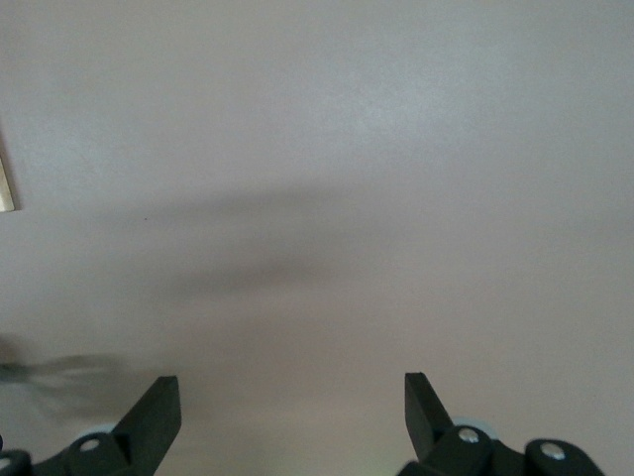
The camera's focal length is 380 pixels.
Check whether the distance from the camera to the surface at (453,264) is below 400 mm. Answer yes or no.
No.
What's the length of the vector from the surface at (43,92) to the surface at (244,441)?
Straight-line distance, the surface at (43,92) to the surface at (244,441): 590 mm.
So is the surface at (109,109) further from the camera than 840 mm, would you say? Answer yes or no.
No.
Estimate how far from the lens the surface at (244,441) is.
Seen from the camera, the surface at (244,441) lies at a depth of 622 mm.
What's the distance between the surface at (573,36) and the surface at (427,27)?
The surface at (573,36) and the surface at (427,27) sit about 176 mm from each other.
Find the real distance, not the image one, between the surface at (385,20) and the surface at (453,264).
The Euclidean distance from the surface at (385,20) to the surface at (453,264) measures 328 mm.
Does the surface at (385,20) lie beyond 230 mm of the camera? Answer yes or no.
Yes.
